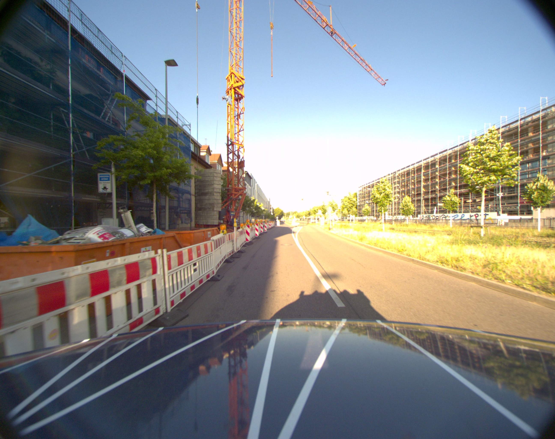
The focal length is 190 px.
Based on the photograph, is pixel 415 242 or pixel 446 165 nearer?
pixel 415 242

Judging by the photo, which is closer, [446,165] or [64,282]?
[64,282]

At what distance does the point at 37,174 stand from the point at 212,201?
8.00 meters

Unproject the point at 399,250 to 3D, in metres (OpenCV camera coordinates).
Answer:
(5.25, 1.25, 8.46)

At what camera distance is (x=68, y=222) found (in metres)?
8.23

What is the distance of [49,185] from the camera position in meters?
7.16

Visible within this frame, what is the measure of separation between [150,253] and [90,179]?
22.7 ft

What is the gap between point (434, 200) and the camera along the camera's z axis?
68.5 m

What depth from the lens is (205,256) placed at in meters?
4.70

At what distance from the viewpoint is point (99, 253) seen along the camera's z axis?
10.1 ft

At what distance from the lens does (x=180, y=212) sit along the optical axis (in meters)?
15.4

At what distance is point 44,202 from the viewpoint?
762cm

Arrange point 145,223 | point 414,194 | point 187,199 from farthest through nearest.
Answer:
point 414,194 > point 187,199 > point 145,223

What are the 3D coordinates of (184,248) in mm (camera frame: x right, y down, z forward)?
(-3038, 866, 6299)

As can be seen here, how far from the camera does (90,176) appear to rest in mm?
8287

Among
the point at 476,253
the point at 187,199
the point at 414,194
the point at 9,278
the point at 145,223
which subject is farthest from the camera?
the point at 414,194

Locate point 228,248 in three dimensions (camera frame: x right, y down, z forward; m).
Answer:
(-1.99, 1.05, 7.72)

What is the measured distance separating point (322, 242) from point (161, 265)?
1108 centimetres

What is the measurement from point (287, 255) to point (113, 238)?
641 cm

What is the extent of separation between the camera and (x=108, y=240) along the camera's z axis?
3.48m

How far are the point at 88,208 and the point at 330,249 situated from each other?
1245 cm

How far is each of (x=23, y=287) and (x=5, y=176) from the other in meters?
5.82

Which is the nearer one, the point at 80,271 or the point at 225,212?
the point at 80,271
